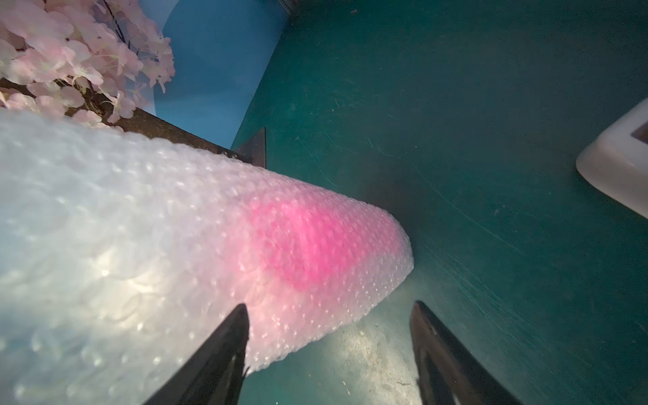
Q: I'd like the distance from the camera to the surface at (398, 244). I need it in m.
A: Approx. 0.221 meters
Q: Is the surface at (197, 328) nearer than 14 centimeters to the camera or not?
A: Yes
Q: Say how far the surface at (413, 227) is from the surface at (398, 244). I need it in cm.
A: Approx. 5.7 centimeters
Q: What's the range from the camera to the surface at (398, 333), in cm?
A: Approx. 24.8 centimeters
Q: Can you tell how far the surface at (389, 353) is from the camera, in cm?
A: Approx. 24.8 centimeters
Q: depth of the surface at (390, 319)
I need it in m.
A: Approx. 0.256 meters
